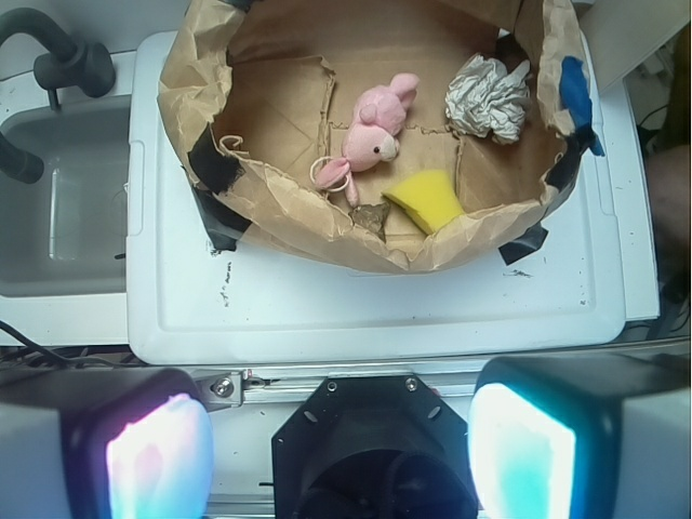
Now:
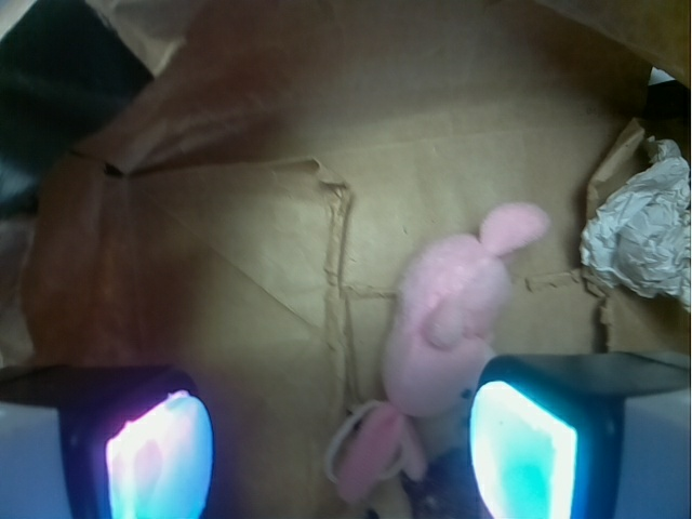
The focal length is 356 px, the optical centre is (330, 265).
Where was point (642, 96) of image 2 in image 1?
[493, 46]
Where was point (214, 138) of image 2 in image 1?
[274, 50]
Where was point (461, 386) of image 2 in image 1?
[374, 144]
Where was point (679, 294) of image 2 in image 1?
[490, 126]
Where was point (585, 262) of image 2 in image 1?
[448, 115]
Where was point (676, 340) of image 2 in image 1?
[509, 171]
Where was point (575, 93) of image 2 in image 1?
[456, 44]
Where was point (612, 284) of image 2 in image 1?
[464, 131]
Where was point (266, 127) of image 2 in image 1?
[299, 47]
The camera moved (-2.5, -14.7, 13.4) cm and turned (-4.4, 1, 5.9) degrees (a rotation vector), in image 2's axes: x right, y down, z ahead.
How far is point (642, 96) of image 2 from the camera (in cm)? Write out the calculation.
Same point in image 1: (493, 46)
Lens distortion: too large to triangulate
Depth by eye ≈ 14.1 cm
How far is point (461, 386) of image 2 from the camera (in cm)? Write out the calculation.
Same point in image 1: (374, 144)
Lens distortion: small
Without the rotation = (374, 144) rotated by (4.4, -1, -5.9) degrees = (354, 109)
Shift in y = 109 - 386 = -277 px
Pixels from centre = 109 - 265 = -156 px
Depth = (focal length · move down - pixels from centre · move ahead) / shift = (356 · (-14.7) - (-156) · 13.4) / (-277) = (-5233.2 - (-2090.4)) / (-277) = -3142.8 / (-277) = 11.3 cm
